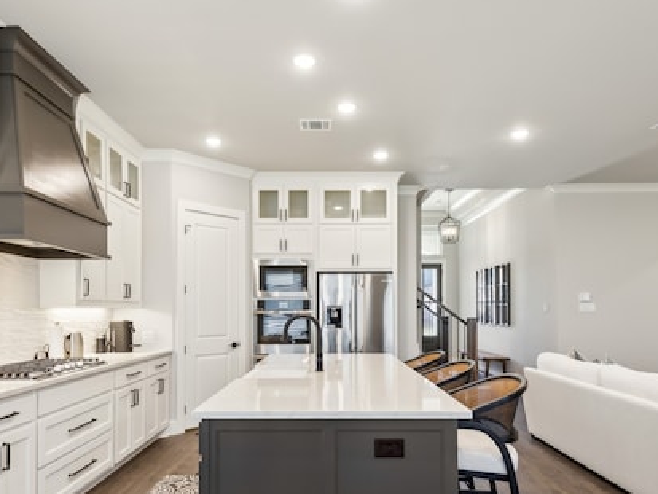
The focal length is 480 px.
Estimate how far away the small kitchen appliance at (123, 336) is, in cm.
439.1
